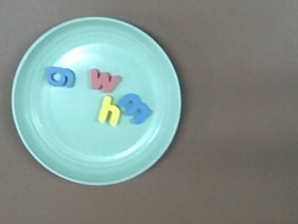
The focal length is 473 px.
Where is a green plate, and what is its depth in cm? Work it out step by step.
Location: (95, 159)
Edge pixels: (11, 101), (181, 101)
Span in pixels = 181 - 11 = 170 px
Real span ~ 20.1 cm
Distance = focal length * real span / span in pixels = 473 * 20.1 / 170 = 55.9 cm
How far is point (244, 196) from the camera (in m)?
0.602
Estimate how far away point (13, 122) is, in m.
0.584
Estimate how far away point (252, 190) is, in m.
0.601
